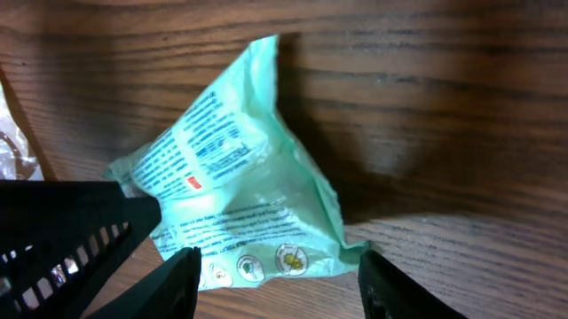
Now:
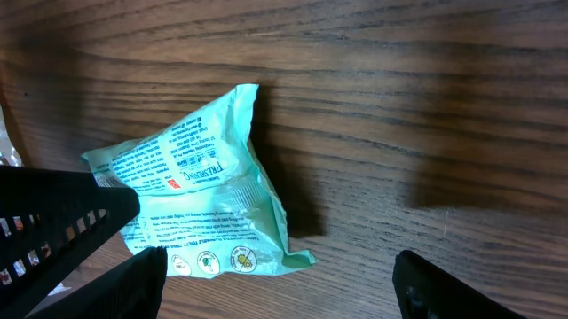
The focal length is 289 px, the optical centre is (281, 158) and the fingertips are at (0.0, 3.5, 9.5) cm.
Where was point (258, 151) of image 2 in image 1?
[289, 119]
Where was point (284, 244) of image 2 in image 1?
[339, 234]
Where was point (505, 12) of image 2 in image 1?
out of view
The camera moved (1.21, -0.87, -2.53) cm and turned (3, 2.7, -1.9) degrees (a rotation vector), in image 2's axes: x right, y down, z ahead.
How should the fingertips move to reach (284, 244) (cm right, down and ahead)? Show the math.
In image 1: (339, 234)
Lens distortion: small
Without the rotation = (339, 234) rotated by (-3, -2.7, 1.9) degrees = (323, 251)
Shift in x = 323 - 284 = 39 px
Pixels from centre = 323 - 281 = 42 px
Depth = (focal length * move right - pixels from centre * move ahead) / shift = (289 * 1.21 - 42 * (-2.53)) / 39 = (349.69 - (-106.26)) / 39 = 455.95 / 39 = 11.7 cm
Right of the camera = (x - centre x) * depth / focal length = (284 - 281) * 11.7 / 289 = 0.1 cm
Down from the camera = (y - centre y) * depth / focal length = (244 - 158) * 11.7 / 289 = 3.5 cm
Offset = (right, down, depth) - fingertips = (0.1, 3.5, 11.7) - (0.0, 3.5, 9.5) = (0.1, 0.0, 2.2) cm
Would closing now pinch that exact spot? no
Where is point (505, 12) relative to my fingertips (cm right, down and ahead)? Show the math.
In image 1: out of view, so can't triangulate
Depth ~ 7.8 cm
Right of the camera = (x - centre x) * depth / focal length = (505 - 281) * 7.8 / 289 = 6.0 cm
Down from the camera = (y - centre y) * depth / focal length = (12 - 158) * 7.8 / 289 = -3.9 cm
Offset = (right, down, depth) - fingertips = (6.0, -3.9, 7.8) - (0.0, 3.5, 9.5) = (6.0, -7.4, -1.7) cm
Would closing now pinch that exact spot? no
